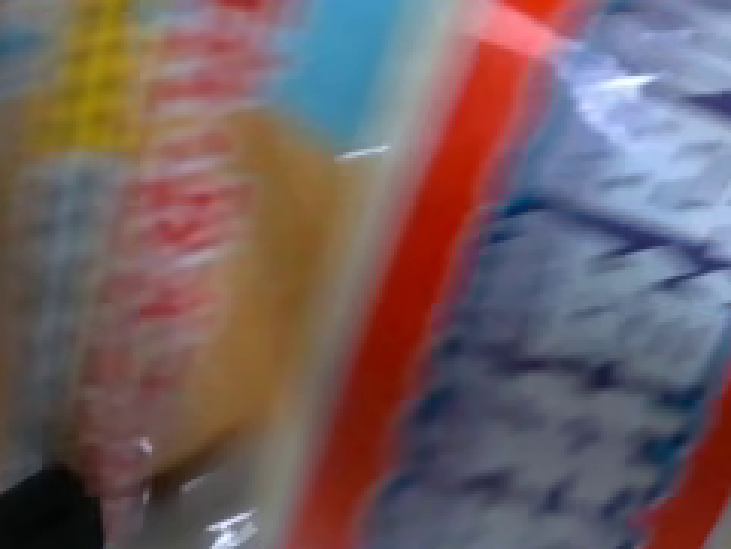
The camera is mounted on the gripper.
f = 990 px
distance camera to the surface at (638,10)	7.2 centimeters
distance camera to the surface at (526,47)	7.4 centimeters
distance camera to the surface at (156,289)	8.8 centimeters
